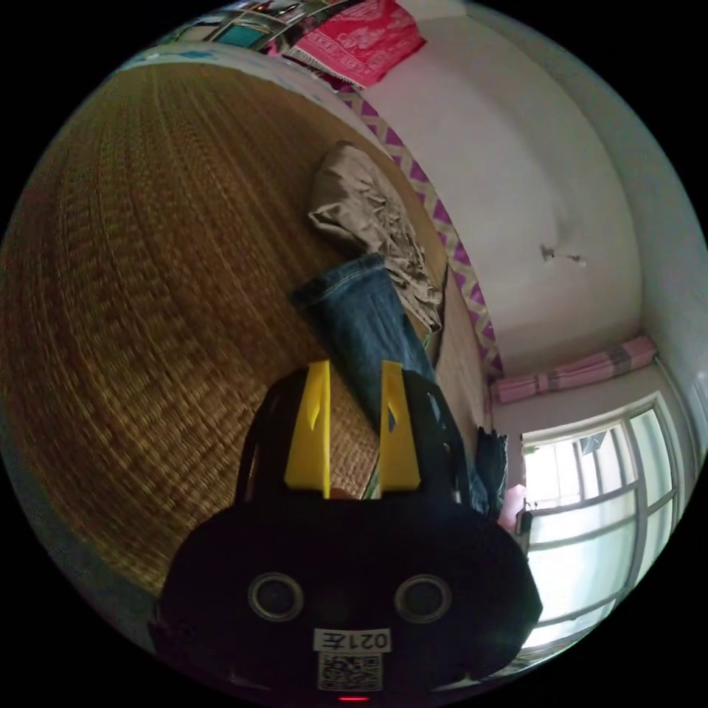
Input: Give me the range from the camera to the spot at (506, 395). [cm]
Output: approx. 199.0 cm
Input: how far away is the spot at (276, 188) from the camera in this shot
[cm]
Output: approx. 21.1 cm
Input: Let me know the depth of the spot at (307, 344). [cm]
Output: approx. 21.3 cm
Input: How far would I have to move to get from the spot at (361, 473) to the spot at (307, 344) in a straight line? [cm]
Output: approx. 16.4 cm
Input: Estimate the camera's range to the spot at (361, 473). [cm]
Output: approx. 23.1 cm
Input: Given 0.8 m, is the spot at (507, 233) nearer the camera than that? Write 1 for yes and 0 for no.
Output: 0
